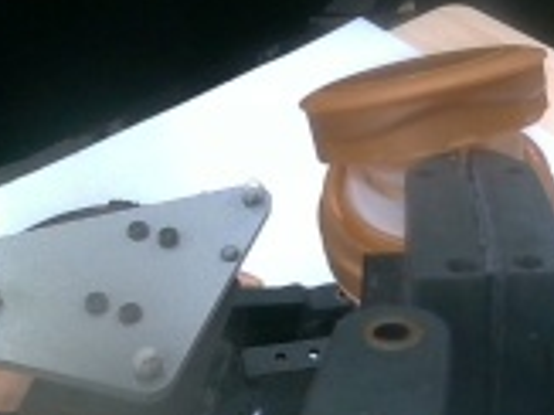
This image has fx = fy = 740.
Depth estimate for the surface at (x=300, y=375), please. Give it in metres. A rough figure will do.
0.21 m.
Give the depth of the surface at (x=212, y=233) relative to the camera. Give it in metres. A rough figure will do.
0.17 m.
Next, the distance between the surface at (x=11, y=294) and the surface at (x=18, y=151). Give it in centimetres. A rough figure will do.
112 cm.
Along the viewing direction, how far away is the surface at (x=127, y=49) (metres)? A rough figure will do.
1.16 m.
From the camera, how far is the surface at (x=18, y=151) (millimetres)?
1210 mm.
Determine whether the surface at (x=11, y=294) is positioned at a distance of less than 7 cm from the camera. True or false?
False.
